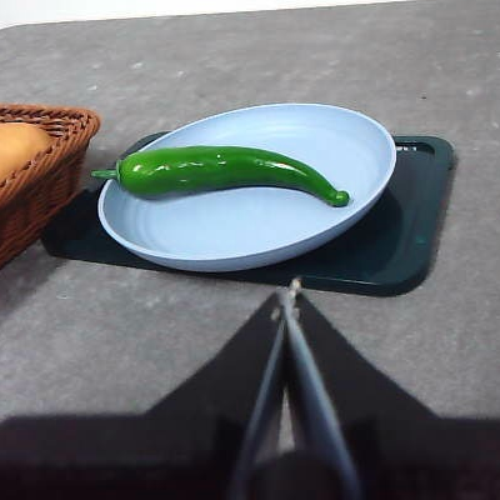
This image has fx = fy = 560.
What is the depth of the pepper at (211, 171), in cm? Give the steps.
True size: about 14.2 cm
Edge pixels: (117, 166), (325, 178)
Apparent size = sqrt((325 - 117)^2 + (178 - 166)^2) = 208 px
Distance = focal length * true size / apparent size = 560 * 14.2 / 208 = 38.2 cm
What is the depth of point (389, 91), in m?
0.509
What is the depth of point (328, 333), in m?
0.107
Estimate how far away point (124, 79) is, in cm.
65.8
